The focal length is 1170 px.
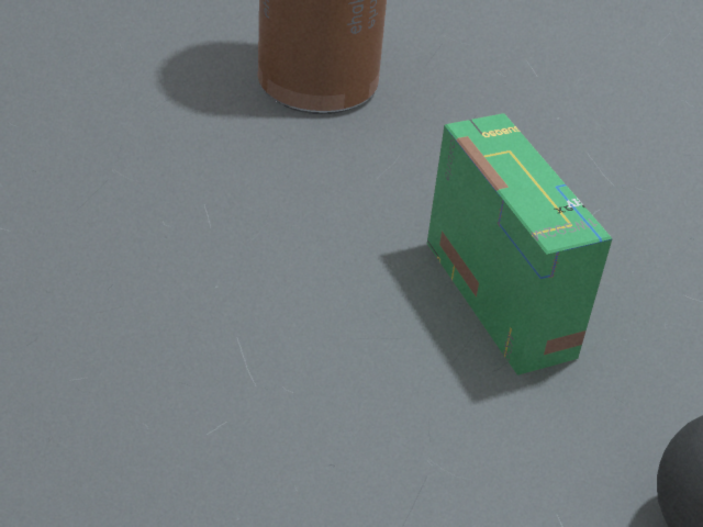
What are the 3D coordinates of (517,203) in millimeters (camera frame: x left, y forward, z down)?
(-66, 462, -24)

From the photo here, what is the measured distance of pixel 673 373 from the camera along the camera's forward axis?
493 mm

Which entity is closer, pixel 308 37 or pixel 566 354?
pixel 566 354

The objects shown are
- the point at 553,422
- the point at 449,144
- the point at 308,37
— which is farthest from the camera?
the point at 308,37

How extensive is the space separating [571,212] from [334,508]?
0.148m

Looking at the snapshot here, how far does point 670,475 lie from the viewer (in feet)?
1.331

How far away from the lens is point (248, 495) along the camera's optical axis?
431 millimetres

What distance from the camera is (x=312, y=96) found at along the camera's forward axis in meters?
0.607

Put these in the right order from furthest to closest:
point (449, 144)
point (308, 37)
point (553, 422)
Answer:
point (308, 37), point (449, 144), point (553, 422)

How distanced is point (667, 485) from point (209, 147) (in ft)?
0.960

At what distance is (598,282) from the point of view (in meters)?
0.465

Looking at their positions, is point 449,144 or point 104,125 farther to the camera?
point 104,125

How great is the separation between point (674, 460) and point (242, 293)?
0.657 feet

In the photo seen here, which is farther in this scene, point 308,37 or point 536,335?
point 308,37

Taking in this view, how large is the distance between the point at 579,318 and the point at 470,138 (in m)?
0.088

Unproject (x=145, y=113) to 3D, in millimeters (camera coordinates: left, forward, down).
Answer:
(108, 609, -78)

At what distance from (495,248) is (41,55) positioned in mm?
303

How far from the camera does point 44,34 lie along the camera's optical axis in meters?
0.660

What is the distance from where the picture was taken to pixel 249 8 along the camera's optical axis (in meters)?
0.698

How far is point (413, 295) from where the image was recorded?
1.701 feet

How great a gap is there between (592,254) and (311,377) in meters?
0.124

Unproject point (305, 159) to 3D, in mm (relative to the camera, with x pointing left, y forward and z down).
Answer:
(23, 588, -52)

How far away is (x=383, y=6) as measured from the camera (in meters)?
0.597
